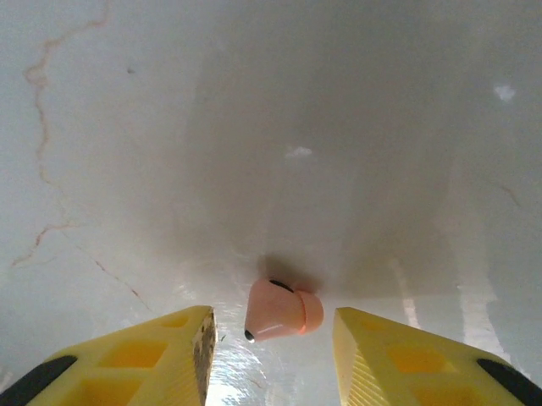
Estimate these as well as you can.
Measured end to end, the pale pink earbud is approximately 0.8 inches.
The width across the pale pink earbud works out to 0.5 inches.
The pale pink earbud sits 3.5 inches from the camera.
